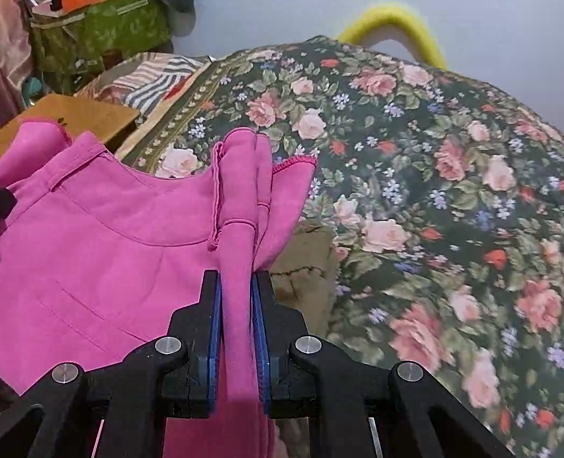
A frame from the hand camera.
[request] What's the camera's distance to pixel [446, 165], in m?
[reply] 0.383 m
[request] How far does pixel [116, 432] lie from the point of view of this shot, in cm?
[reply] 4.6 cm
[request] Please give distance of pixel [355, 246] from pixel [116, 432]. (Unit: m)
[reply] 0.318 m
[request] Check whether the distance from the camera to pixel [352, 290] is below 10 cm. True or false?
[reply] false
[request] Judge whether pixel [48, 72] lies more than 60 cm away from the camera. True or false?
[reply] true
